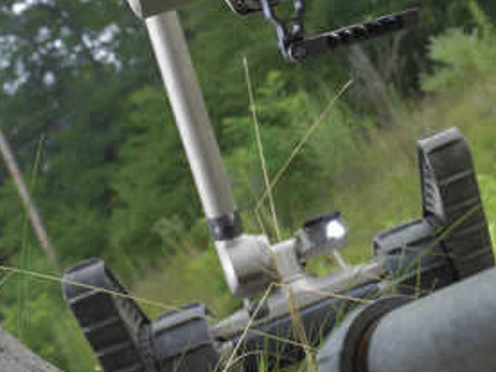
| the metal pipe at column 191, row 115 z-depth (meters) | 1.47 |
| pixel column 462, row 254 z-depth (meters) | 1.43 |
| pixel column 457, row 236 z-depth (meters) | 1.43 |
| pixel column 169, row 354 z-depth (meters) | 1.37 |
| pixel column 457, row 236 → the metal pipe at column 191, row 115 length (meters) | 0.35 |
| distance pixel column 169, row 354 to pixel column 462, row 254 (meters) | 0.36 |
